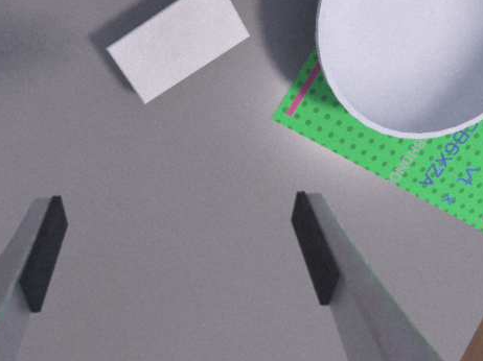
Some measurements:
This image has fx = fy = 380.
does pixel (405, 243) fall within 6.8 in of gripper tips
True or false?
False.
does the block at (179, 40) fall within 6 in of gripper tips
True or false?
True.
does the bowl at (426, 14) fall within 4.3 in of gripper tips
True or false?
False.
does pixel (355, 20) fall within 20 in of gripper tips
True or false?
True.
